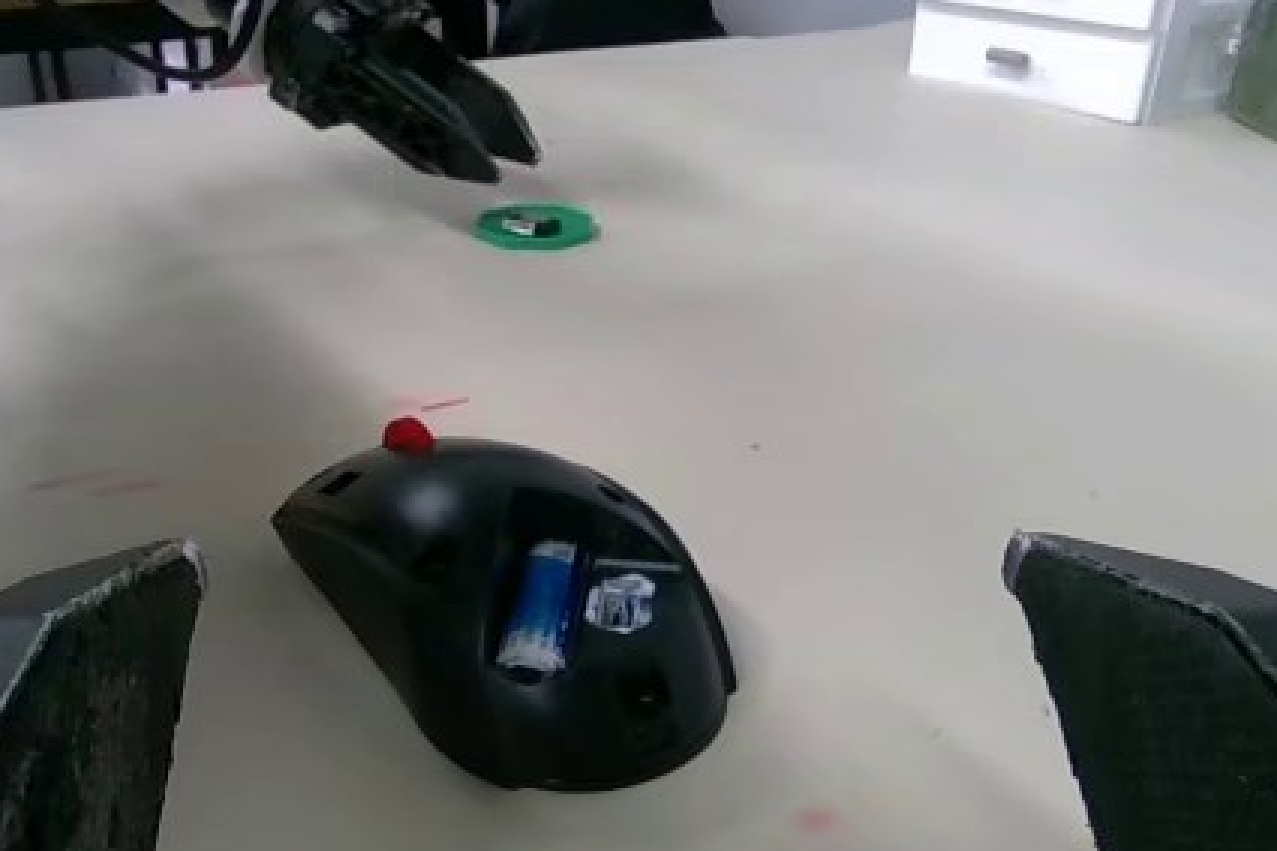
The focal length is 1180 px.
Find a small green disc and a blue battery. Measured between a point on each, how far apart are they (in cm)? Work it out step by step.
Small green disc: pixel (515, 227), depth ≈ 45.4 cm
Blue battery: pixel (536, 639), depth ≈ 19.9 cm
Offset across the image ≈ 12.8 cm
Depth offset = 45.4 - 19.9 = 25.5 cm
Total distance = √(offset across the image² + depth offset²) = √(12.8² + 25.5²) = 28.5 cm
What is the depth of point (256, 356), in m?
0.37
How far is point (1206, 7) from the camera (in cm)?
60.8
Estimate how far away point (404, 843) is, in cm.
18.6
